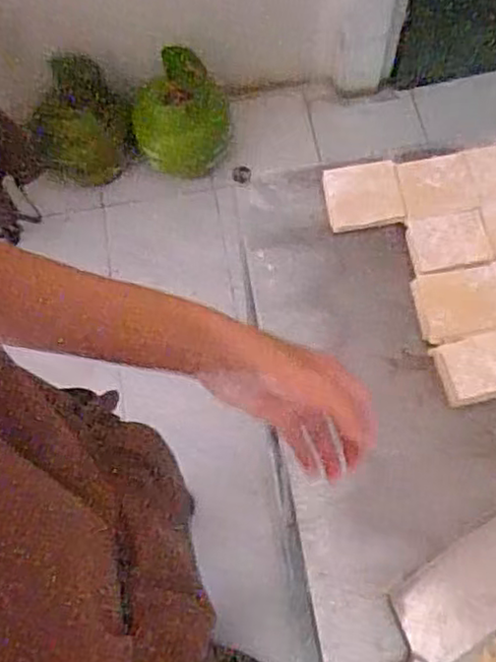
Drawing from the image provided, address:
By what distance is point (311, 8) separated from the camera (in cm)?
169.6

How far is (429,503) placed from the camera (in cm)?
72.9

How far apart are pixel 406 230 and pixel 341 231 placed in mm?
79

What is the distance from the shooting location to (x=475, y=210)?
0.812 metres

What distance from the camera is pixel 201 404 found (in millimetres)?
1547

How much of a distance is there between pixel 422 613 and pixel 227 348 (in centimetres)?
38.7

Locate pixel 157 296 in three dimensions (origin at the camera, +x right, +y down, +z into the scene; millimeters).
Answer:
(-64, -25, 476)

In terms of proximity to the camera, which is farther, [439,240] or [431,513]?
[439,240]

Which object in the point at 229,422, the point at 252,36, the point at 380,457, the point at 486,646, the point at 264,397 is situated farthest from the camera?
the point at 252,36

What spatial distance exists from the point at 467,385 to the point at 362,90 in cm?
135.1

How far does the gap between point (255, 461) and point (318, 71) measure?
42.81 inches

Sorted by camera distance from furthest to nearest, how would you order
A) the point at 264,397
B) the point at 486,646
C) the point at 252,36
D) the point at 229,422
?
the point at 252,36, the point at 229,422, the point at 486,646, the point at 264,397

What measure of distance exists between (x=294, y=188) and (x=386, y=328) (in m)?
0.217

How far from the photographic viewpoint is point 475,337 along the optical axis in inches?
30.34

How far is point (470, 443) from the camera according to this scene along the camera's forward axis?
0.750 metres

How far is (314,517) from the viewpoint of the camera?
28.56 inches

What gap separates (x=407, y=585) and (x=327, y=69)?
1.522 meters

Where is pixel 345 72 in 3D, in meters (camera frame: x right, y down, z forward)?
(0.271, -0.714, 1.836)

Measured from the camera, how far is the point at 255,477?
1.537 metres

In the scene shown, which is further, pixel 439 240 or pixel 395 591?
pixel 439 240

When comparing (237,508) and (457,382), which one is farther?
(237,508)

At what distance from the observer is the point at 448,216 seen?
814 mm

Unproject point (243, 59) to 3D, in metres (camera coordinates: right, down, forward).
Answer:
(-0.012, -0.773, 1.894)
